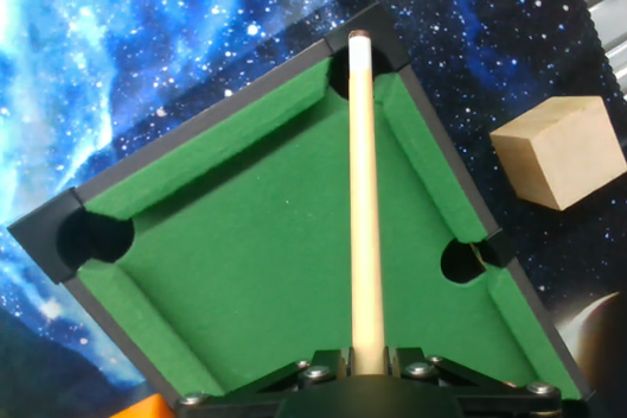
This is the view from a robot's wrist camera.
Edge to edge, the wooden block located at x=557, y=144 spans 7.9 centimetres.
